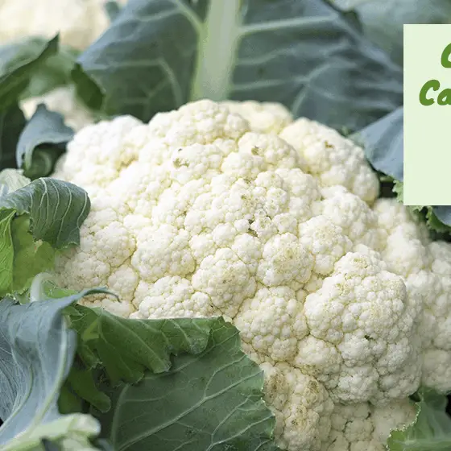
1. Okay, the cauliflower leaf at [175, 382] versus the blue-green leaf at [42, 142]: which one's closer to the camera?
The cauliflower leaf
